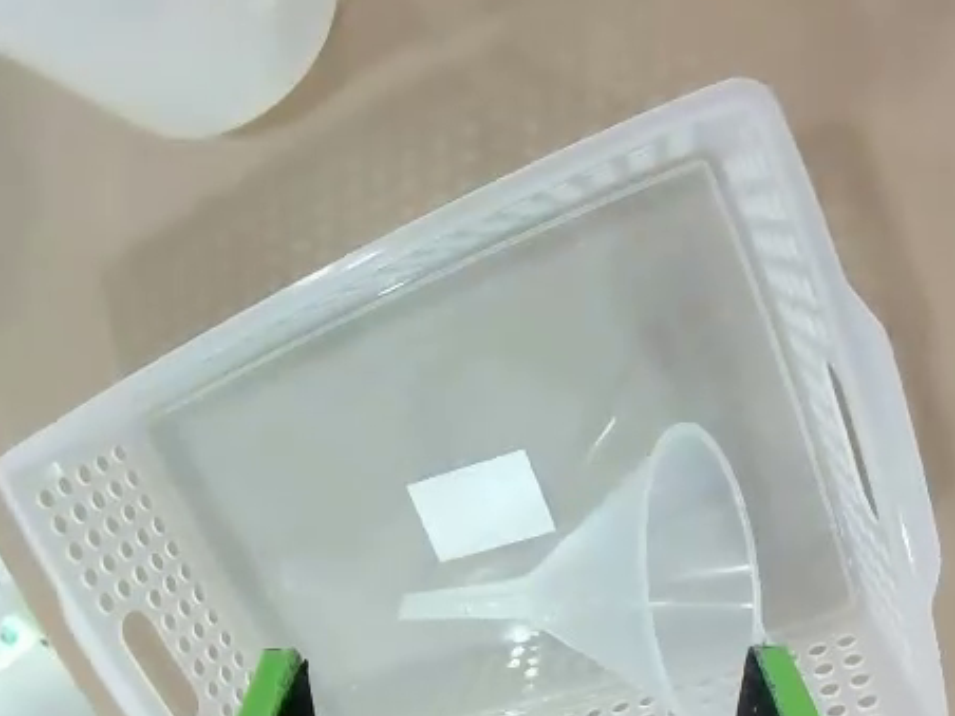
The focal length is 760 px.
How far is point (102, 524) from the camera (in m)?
0.283
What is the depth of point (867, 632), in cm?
27.1
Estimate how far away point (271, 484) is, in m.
0.313
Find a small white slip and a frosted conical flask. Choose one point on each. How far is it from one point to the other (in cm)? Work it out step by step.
Small white slip: at (480, 507), depth ≈ 30.0 cm
Frosted conical flask: at (140, 22), depth ≈ 24.8 cm
Gap in the image plane ≈ 24.0 cm
Depth gap = 30.0 − 24.8 = 5.2 cm
Straight-line distance = √(gap in the image plane² + depth gap²) = √(24.0² + 5.2²) = 24.6 cm
